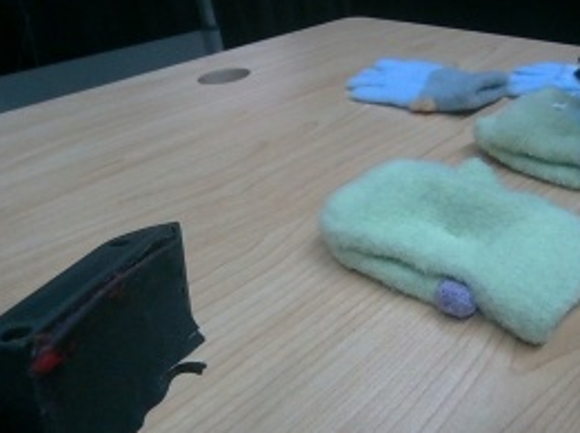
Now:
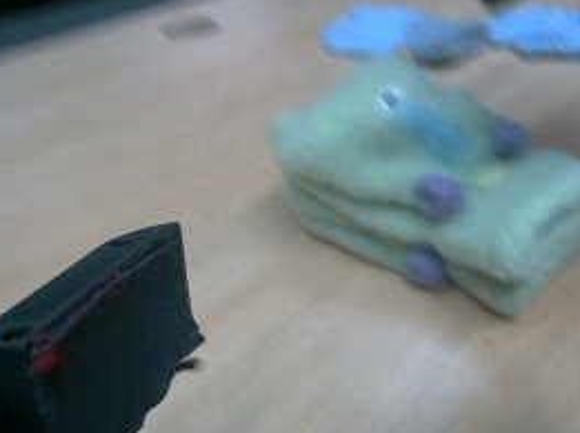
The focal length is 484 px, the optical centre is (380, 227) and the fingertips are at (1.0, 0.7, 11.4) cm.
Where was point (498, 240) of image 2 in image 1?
[524, 272]
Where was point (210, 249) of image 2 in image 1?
[243, 278]
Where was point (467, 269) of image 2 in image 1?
[495, 300]
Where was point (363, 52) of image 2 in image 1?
[390, 103]
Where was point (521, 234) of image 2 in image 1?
[547, 266]
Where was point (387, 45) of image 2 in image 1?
[413, 97]
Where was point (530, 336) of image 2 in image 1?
[553, 364]
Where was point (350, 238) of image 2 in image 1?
[383, 271]
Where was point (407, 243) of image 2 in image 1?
[438, 275]
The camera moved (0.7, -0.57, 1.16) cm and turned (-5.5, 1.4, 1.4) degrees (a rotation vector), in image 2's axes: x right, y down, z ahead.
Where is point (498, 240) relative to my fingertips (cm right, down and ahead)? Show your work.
Match in image 1: (524, 272)
Lens distortion: small
Corrected for the turn = (524, 272) rotated by (5.5, -1.4, -1.4) degrees = (511, 222)
Disparity in y = 222 - 240 = -18 px
Pixels from centre = 222 - 227 = -5 px
Depth = (focal length * move down - pixels from centre * move ahead) / disparity = (484 * (-0.57) - (-5) * 1.16) / (-18) = (-275.88 - (-5.8)) / (-18) = -270.08 / (-18) = 15.0 cm
Right of the camera = (x - centre x) * depth / focal length = (498 - 380) * 15.0 / 484 = 3.7 cm
Down from the camera = (y - centre y) * depth / focal length = (240 - 227) * 15.0 / 484 = 0.4 cm
Offset = (right, down, depth) - fingertips = (3.7, 0.4, 15.0) - (1.0, 0.7, 11.4) = (2.7, -0.3, 3.6) cm
Between the fingers? no
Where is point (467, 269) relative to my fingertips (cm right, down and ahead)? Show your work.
Match in image 1: (495, 300)
Lens distortion: small
Corrected for the turn = (495, 300) rotated by (5.5, -1.4, -1.4) degrees = (483, 250)
Disparity in y = 250 - 269 = -19 px
Pixels from centre = 250 - 227 = 23 px
Depth = (focal length * move down - pixels from centre * move ahead) / disparity = (484 * (-0.57) - 23 * 1.16) / (-19) = (-275.88 - 26.68) / (-19) = -302.56 / (-19) = 15.9 cm
Right of the camera = (x - centre x) * depth / focal length = (467 - 380) * 15.9 / 484 = 2.9 cm
Down from the camera = (y - centre y) * depth / focal length = (269 - 227) * 15.9 / 484 = 1.4 cm
Offset = (right, down, depth) - fingertips = (2.9, 1.4, 15.9) - (1.0, 0.7, 11.4) = (1.9, 0.7, 4.5) cm
Between the fingers? no
